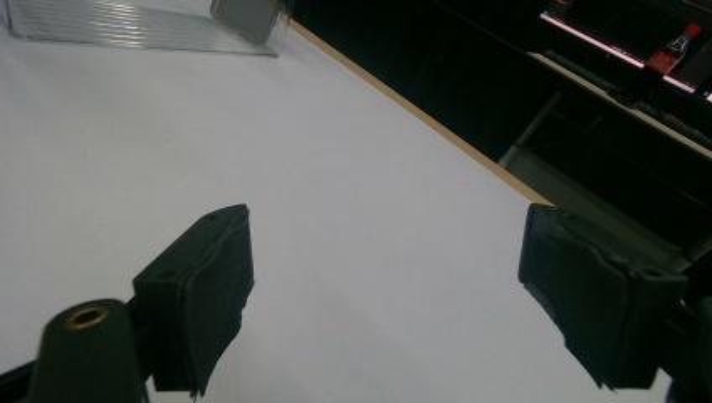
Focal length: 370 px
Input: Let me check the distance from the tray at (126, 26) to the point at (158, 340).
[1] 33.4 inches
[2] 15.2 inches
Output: 2
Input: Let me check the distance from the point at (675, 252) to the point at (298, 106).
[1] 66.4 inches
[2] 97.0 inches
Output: 1
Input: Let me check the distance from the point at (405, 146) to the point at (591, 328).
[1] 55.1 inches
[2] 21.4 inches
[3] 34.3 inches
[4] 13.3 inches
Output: 4
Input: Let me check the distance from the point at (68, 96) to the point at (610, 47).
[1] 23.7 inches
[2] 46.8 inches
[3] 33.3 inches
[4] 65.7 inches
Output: 4
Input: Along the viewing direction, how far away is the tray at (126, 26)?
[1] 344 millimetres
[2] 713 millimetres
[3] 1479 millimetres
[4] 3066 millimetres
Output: 1
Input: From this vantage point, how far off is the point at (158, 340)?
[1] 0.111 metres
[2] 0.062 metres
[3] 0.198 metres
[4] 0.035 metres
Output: 2
